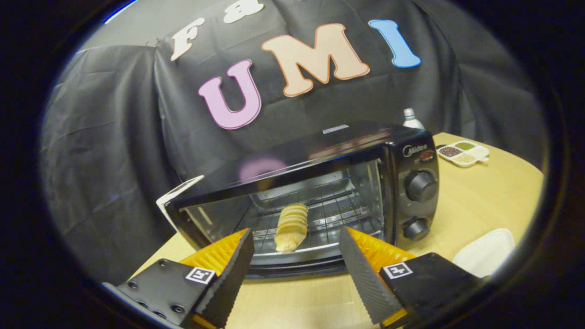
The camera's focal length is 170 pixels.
Give the depth of point (269, 48) relative to the camera. Tell me briefly. Answer: 521 mm, roughly.
Can you estimate how far point (259, 150) is from point (208, 140)? Tell me briefly. Answer: Roughly 265 mm.
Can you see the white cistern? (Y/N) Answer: N
